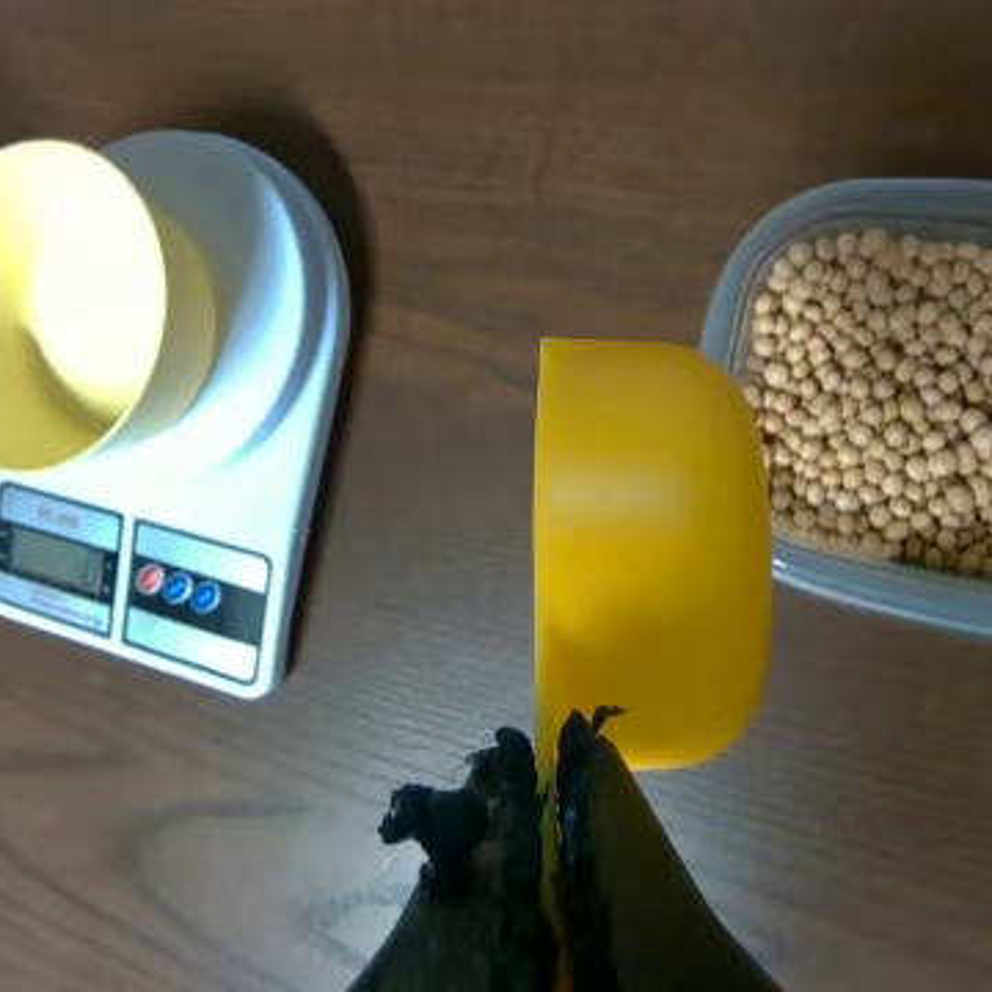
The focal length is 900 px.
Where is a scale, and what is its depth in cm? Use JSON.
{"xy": [147, 541], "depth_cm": 37.1}
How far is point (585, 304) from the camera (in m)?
0.343
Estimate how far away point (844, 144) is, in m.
0.319
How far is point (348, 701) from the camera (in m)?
0.367
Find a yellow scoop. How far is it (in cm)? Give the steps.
Location: (654, 582)
Edge pixels: (653, 345), (653, 767)
Size in pixels = 767 - 345 = 422 px
Physical size ~ 5.5 cm
Depth = focal length * physical size / size in pixels = 900 * 5.5 / 422 = 11.7 cm
